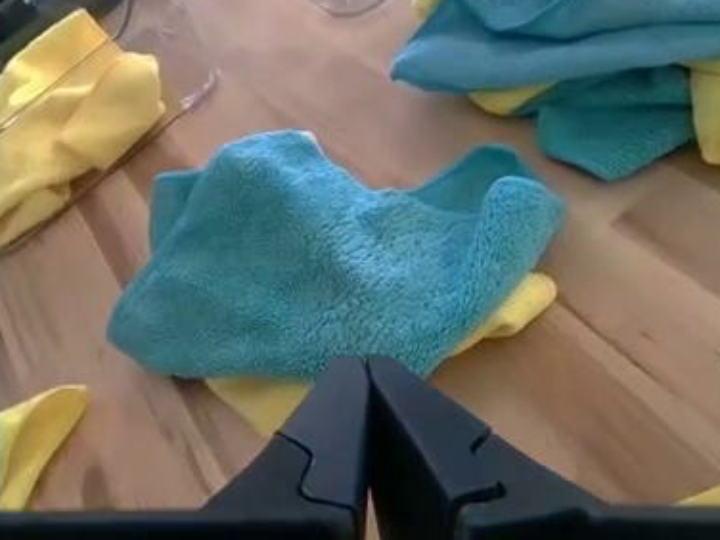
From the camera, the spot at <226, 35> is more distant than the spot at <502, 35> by 165 millimetres.
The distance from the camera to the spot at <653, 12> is 291 millimetres.
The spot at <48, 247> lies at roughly 440 millimetres from the camera.
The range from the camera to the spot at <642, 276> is 293 millimetres.
